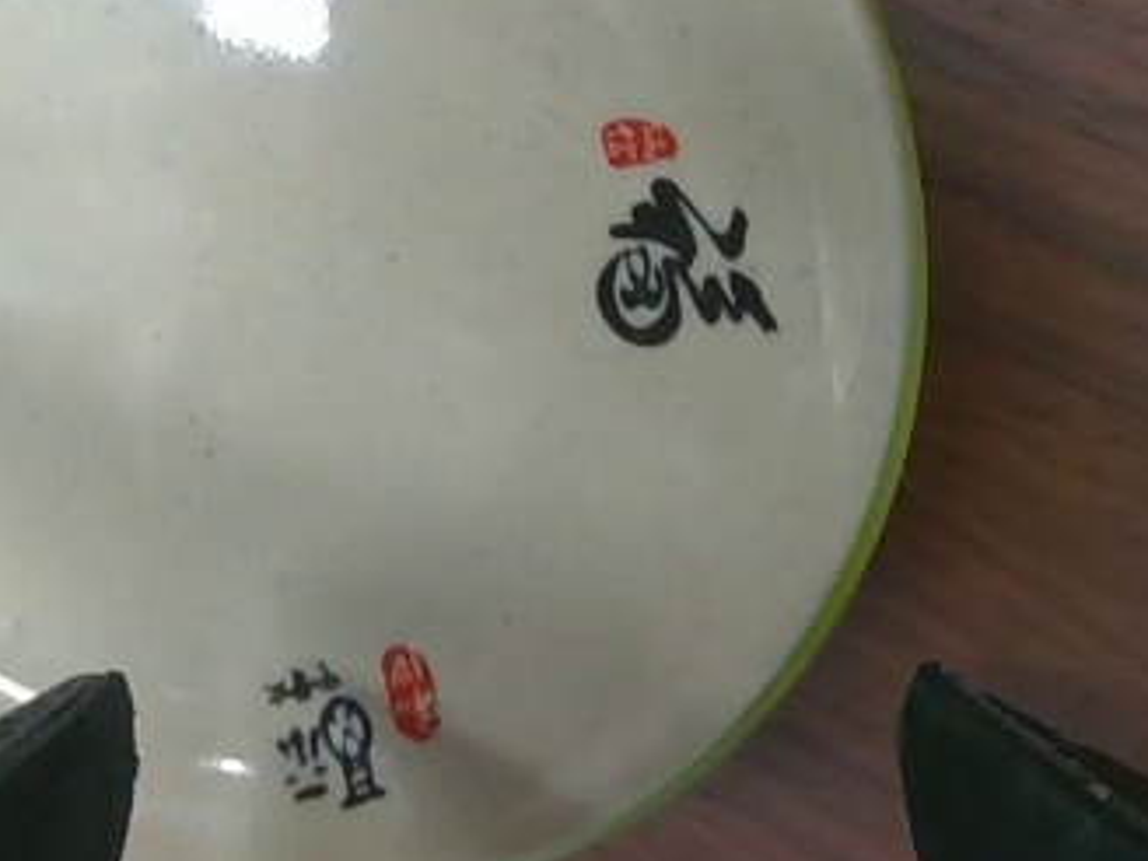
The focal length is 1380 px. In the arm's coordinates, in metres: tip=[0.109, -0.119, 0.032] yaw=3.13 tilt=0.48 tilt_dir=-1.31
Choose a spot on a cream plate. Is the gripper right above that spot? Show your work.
Cream plate: at (229, 190)
Where the gripper would land: (529, 641)
Gap right in the picture ≈ -0.033 m
Gap up in the picture ≈ 0.051 m
Picture right, in the arm's axes = (cos(yaw), sin(yaw)) = (cos(3.13), sin(3.13)) = (-1.000, 0.012)
Picture up, in the arm's axes = (-sin(yaw), cos(yaw)) = (-0.012, -1.000)
Move = gap right × picture right + gap up × picture up = -0.033 × (-1.000, 0.012) + 0.051 × (-0.012, -1.000) = (0.032, -0.051) m
Goal = tip + move = (0.109, -0.119) + (0.032, -0.051) = (0.141, -0.170) m
Distance to move = √(0.032² + (-0.051)²) = 0.060 m
Lined up (within 0.02 m)? 0.060 ≥ 0.02, so no
